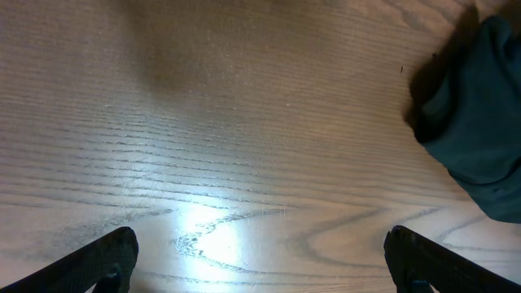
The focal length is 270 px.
gripper to the black fabric near (467, 129): go left or go right?
Answer: For alignment with the black fabric near (467, 129), the direction of travel is right.
Is the black fabric near (467, 129) still farther away than 0.062 metres along the line the tool tip is pointing?
Answer: Yes
